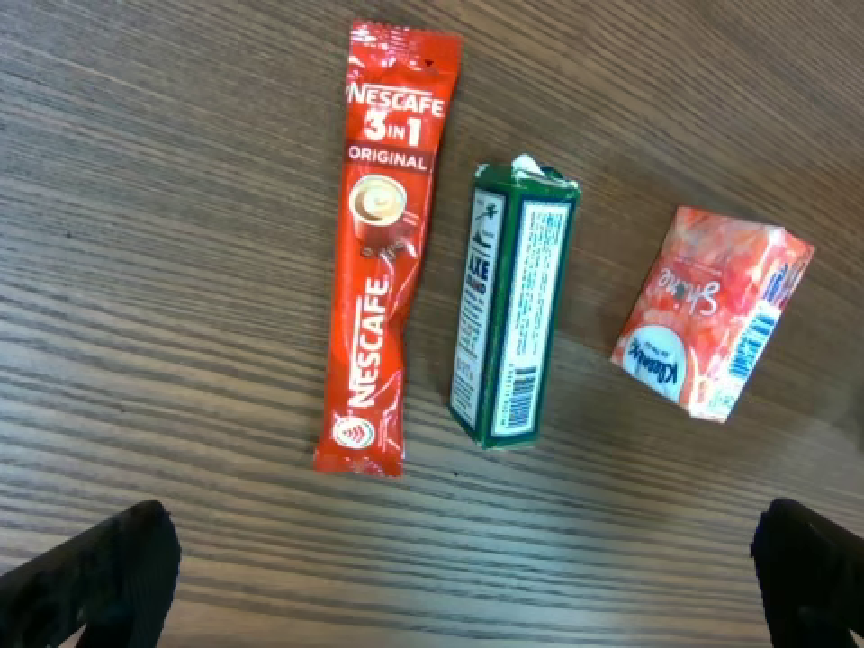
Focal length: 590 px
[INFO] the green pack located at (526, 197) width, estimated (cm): 3.4
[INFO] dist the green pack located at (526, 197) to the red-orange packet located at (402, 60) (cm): 5.6
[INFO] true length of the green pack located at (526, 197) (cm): 9.9
